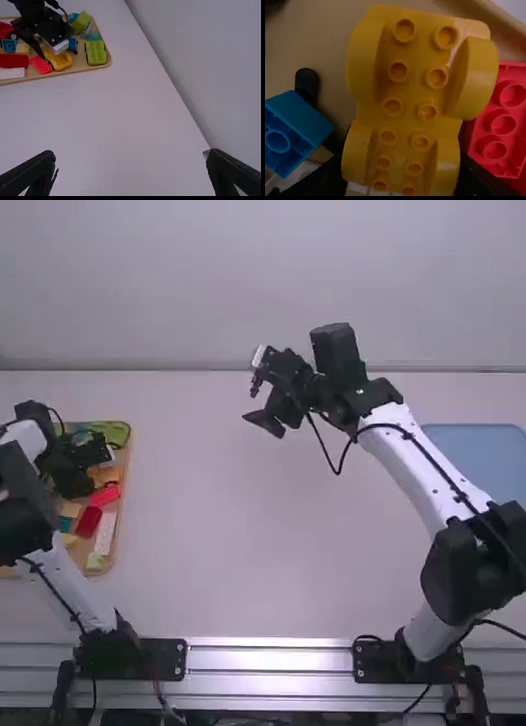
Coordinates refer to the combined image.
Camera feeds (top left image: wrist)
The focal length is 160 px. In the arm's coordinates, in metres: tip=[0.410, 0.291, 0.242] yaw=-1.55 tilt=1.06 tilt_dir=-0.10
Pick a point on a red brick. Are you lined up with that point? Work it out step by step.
Red brick: pixel (40, 64)
Where the gripper would land if it went straight down: (105, 192)
Error right in the picture ≈ -0.205 m
Error up in the picture ≈ 0.301 m
Picture right, in the arm's axes = (cos(yaw), sin(yaw)) = (cos(-1.55), sin(-1.55)) = (0.021, -1.000)
Picture up, in the arm's axes = (-sin(yaw), cos(yaw)) = (1.000, 0.021)
Move = error right * picture right + error up * picture up = -0.205 * (0.021, -1.000) + 0.301 * (1.000, 0.021) = (0.297, 0.211) m
Target = tip + move = (0.410, 0.291) + (0.297, 0.211) = (0.707, 0.502) m
Length of the move = sqrt(0.297^2 + 0.211^2) = 0.364 m
Lined up (within 0.02 m)? 0.364 >= 0.02, so no
